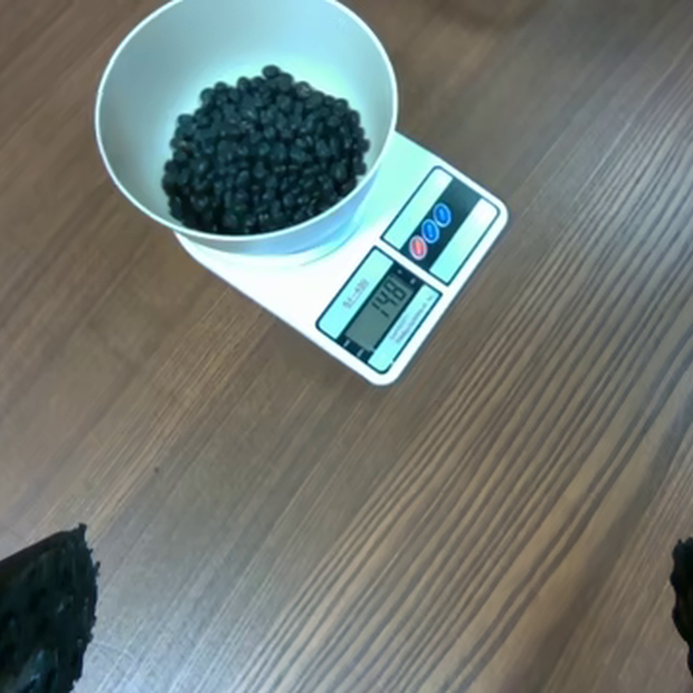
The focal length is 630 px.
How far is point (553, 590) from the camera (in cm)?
38.3
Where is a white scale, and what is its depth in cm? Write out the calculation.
Location: (364, 291)
Edges: (282, 318), (407, 140)
Span in the image = sqrt((407 - 282)^2 + (318 - 140)^2) = 218 px
Real span ≈ 15.0 cm
Distance = focal length * real span / span in the image = 630 * 15.0 / 218 = 43.3 cm
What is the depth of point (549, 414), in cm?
40.9
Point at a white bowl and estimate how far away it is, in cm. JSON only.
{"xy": [206, 41], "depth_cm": 38.7}
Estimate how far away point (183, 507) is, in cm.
39.1
